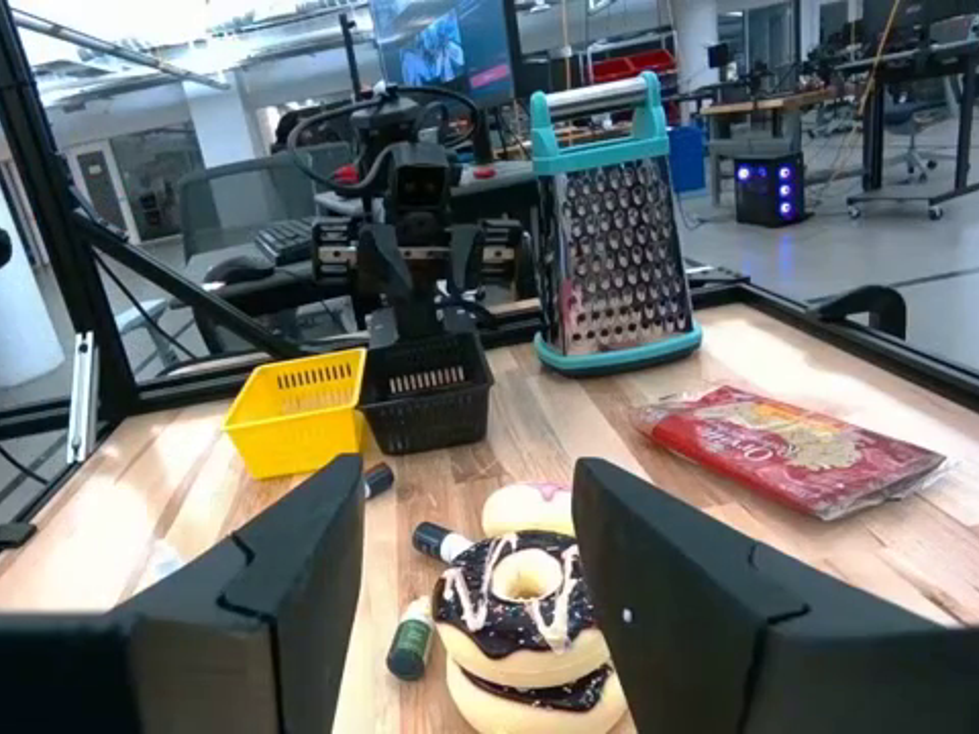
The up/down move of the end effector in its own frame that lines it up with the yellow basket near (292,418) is 0.16 m down.
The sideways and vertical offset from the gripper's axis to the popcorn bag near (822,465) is 0.24 m right and 0.14 m down.
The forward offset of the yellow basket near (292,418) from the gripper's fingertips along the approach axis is 0.38 m.
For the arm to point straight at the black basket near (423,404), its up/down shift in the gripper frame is 0.16 m down.
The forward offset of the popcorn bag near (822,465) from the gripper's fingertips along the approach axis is 0.25 m.
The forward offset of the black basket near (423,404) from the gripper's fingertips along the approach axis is 0.39 m.
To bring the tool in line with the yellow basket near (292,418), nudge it left.
